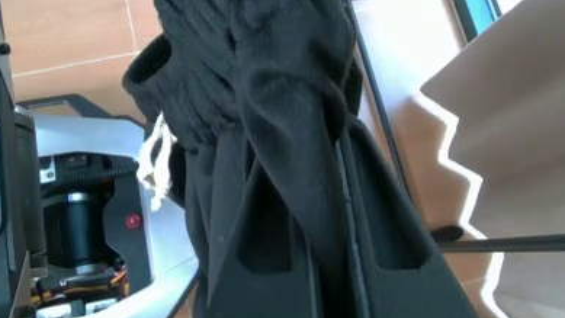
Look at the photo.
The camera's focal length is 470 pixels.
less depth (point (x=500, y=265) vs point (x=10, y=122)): Point (x=10, y=122).
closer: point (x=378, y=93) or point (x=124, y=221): Point (x=124, y=221).
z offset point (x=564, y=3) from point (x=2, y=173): 0.415 m.
